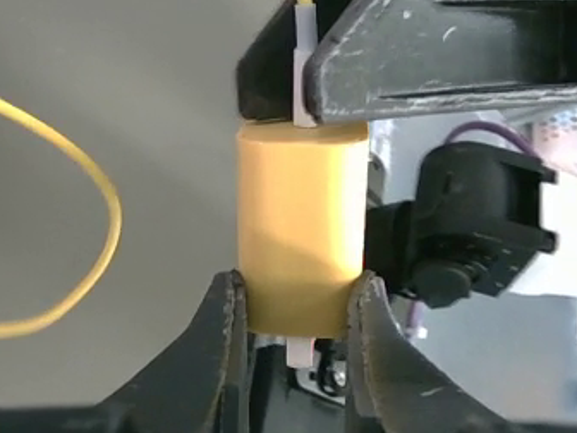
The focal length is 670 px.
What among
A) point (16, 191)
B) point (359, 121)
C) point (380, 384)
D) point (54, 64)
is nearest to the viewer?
point (380, 384)

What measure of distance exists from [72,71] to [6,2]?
0.149 feet

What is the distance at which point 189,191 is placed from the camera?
397 millimetres

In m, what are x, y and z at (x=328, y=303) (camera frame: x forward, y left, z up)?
(0.139, -0.008, -0.018)

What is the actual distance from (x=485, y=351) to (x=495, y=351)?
2.2 cm

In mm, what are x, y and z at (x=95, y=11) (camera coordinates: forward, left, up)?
(369, 107, 114)

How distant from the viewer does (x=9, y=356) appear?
29.7 cm

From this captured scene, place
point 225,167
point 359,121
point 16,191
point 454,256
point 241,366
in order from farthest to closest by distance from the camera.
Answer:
1. point 225,167
2. point 454,256
3. point 16,191
4. point 359,121
5. point 241,366

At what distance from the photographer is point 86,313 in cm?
33.0

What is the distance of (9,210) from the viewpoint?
31.0cm

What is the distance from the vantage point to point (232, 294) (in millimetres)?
128

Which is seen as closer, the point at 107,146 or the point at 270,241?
the point at 270,241

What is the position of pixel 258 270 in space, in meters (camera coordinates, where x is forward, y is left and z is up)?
(0.139, 0.006, -0.011)

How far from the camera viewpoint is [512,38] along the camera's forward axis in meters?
0.15

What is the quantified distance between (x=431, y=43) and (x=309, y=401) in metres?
0.34

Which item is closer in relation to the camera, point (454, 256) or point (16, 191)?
point (16, 191)

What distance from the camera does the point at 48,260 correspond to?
320mm

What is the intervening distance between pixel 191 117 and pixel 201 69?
0.04m

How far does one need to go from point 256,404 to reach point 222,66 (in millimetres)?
216

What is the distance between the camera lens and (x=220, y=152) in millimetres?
423

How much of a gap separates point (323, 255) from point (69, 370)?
22.1 cm

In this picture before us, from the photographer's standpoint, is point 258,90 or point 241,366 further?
point 258,90

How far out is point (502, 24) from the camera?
0.15 metres
